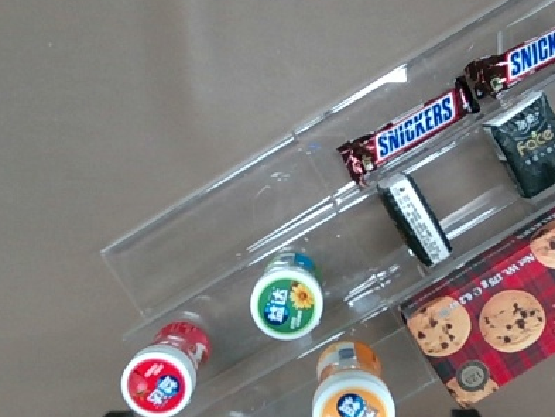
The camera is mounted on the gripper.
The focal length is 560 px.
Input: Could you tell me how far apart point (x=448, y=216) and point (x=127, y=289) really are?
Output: 33.9cm.
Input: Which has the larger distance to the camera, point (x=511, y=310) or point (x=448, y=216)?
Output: Point (x=448, y=216).
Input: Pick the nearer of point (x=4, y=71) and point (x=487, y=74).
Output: Point (x=487, y=74).
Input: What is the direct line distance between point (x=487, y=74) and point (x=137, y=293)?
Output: 40.0cm.
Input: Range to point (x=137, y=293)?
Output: 59.5cm.
